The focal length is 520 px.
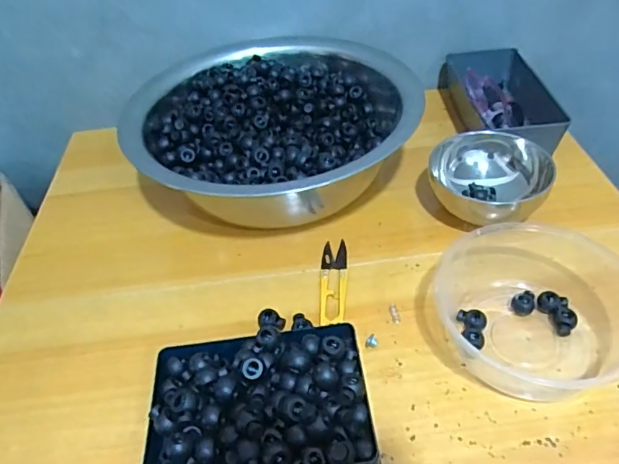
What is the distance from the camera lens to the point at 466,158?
49.8 cm

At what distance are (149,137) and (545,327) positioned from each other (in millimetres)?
403

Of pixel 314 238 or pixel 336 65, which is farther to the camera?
pixel 336 65

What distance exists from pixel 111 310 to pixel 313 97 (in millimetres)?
299

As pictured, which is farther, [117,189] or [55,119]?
[55,119]

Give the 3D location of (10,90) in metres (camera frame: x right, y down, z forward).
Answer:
(-0.354, -0.168, 0.629)

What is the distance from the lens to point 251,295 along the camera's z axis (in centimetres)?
44.9

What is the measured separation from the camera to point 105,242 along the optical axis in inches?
20.13

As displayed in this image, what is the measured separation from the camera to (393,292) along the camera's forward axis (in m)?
0.44

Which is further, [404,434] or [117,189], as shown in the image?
[117,189]

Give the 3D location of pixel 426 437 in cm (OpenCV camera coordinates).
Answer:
(7.9, 13.9, 35.0)

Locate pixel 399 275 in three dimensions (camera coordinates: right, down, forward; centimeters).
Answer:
(8.0, 3.9, 45.7)

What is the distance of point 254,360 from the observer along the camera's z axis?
1.148 feet

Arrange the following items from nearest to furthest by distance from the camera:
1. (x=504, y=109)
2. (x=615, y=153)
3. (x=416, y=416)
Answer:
(x=416, y=416), (x=504, y=109), (x=615, y=153)

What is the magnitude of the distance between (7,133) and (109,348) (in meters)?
0.40

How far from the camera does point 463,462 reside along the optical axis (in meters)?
0.34

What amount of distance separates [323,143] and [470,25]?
0.26 meters

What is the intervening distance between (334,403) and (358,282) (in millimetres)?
138

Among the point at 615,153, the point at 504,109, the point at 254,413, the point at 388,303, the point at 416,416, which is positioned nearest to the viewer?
the point at 254,413

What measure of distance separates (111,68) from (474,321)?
1.639 ft

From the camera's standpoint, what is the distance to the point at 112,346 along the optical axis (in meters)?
0.42

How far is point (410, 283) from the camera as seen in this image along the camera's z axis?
1.469 feet

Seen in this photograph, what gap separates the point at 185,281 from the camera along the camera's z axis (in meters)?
0.47
